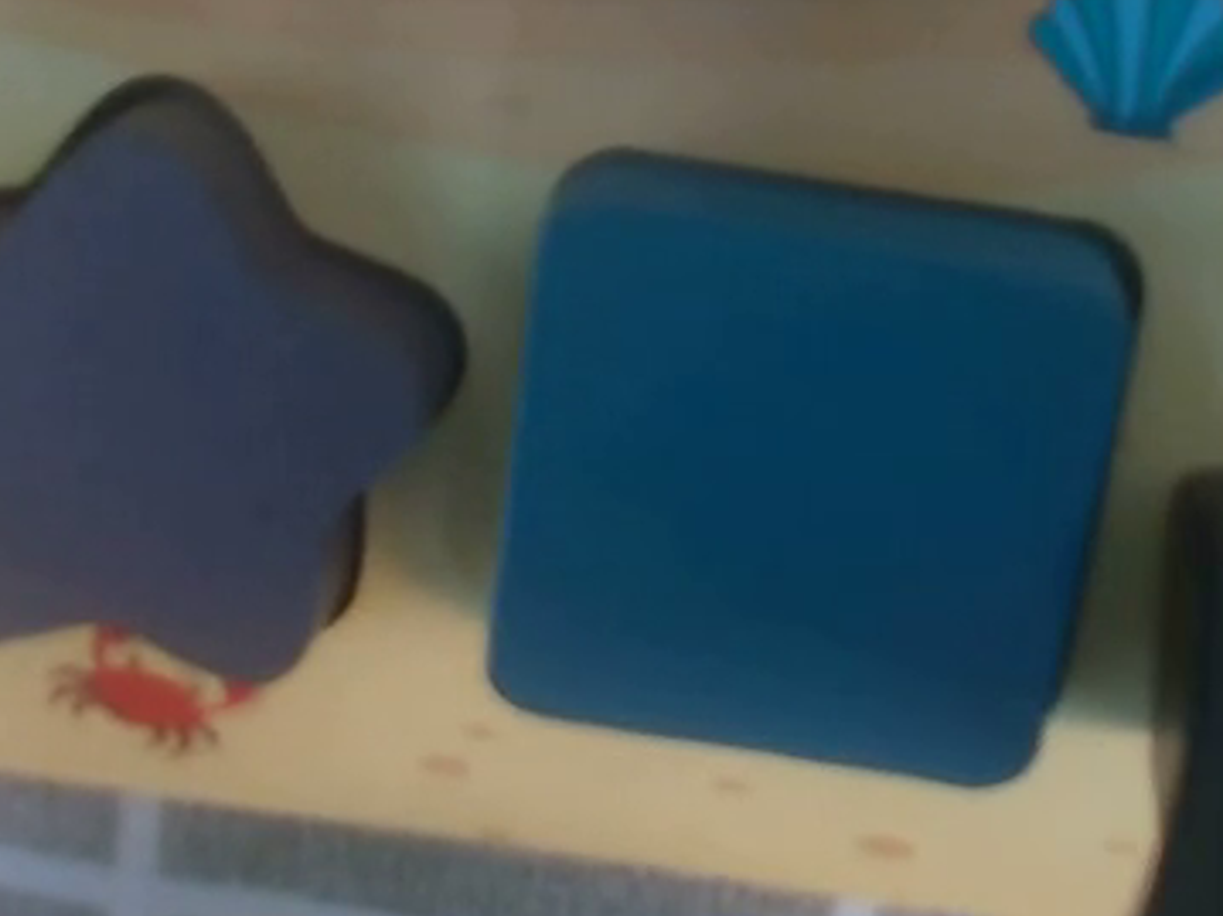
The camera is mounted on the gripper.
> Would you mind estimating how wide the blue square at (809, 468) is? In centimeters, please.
about 3.3 cm
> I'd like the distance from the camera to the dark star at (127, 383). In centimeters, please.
about 11.5 cm
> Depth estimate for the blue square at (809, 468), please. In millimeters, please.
about 114 mm
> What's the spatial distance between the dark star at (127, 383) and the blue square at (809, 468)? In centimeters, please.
about 3.8 cm
